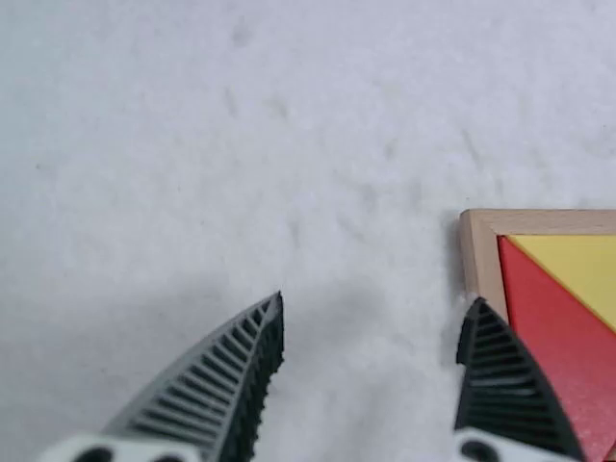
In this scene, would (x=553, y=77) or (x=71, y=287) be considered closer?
(x=71, y=287)

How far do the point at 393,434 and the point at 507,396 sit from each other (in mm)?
50

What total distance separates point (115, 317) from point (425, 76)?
134 millimetres

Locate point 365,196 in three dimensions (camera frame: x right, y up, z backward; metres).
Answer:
(0.023, 0.010, -0.149)

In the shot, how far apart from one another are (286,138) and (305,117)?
1.0 cm

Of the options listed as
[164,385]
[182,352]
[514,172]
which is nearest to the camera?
[164,385]

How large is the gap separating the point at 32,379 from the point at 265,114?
11.0cm

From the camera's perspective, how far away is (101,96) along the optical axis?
5.90 inches

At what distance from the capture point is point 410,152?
0.504 ft

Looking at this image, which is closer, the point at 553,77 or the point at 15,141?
the point at 15,141

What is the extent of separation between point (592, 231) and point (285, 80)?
0.116 metres

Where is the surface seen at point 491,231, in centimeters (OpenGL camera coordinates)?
(6.3, -0.2, -14.2)

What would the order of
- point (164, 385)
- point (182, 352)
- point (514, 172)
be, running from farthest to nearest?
point (514, 172), point (182, 352), point (164, 385)

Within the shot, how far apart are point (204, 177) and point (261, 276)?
0.038 m

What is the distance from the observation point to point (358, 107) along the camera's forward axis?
15.6cm

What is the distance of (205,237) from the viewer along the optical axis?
14.1 cm

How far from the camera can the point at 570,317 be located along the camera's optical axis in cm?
13.7

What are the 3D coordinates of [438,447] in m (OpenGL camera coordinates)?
(0.042, -0.067, -0.133)

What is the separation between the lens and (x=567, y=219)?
0.147 metres

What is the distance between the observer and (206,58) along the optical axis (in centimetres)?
15.7

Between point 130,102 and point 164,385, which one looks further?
point 130,102

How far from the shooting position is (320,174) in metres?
0.149

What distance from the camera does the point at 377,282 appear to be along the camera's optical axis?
142 millimetres
